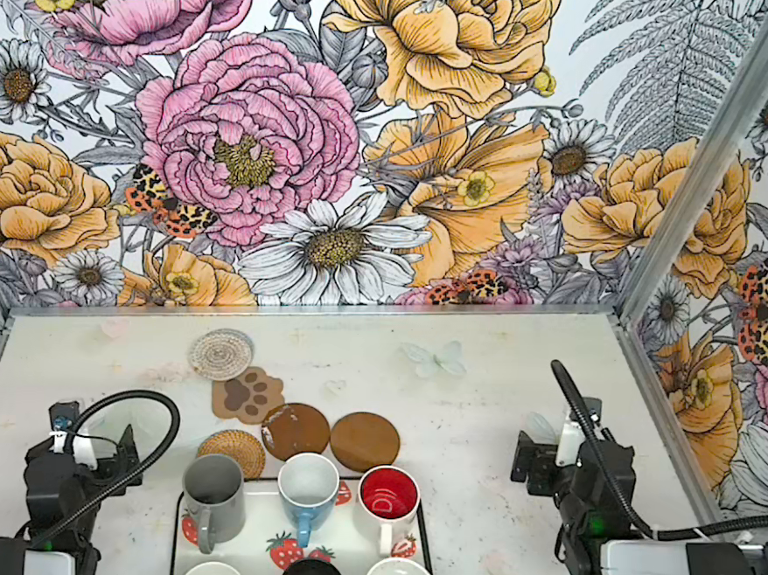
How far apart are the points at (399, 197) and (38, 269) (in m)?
0.662
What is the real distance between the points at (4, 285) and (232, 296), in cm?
42.7
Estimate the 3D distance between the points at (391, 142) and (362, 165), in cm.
5.7
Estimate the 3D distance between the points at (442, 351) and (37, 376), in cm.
71.6
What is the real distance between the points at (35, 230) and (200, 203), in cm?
30.0
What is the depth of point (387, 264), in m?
1.220
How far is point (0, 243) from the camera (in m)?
1.174
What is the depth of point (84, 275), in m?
1.233
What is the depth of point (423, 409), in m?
1.105
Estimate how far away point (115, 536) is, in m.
0.954
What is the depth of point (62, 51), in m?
0.926
